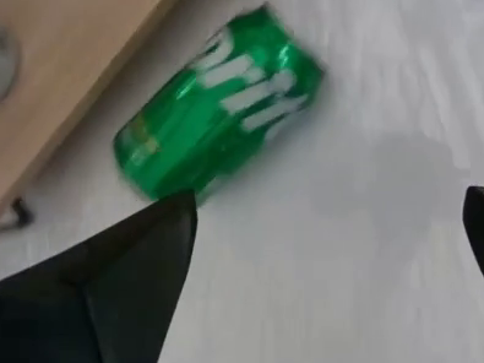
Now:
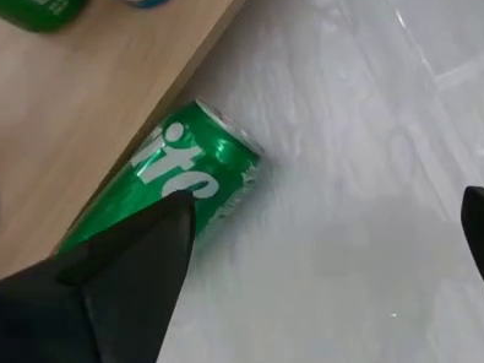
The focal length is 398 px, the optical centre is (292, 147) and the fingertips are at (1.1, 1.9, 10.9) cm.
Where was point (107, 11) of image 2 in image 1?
out of view
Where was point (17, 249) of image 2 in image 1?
[37, 109]
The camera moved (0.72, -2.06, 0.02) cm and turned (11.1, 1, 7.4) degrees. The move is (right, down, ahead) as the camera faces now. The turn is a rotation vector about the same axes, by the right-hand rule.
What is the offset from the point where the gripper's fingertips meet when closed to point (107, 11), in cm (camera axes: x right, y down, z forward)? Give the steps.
Same point in image 1: out of view, so can't triangulate
Estimated depth ≈ 26.1 cm
Right of the camera ≈ -12.3 cm
Down from the camera ≈ -9.0 cm
From the fingertips = (right, down, depth) − fingertips = (-12.3, -9.0, 26.1) − (1.1, 1.9, 10.9) = (-13.4, -10.9, 15.2) cm
Is that point where the fingertips would close? no
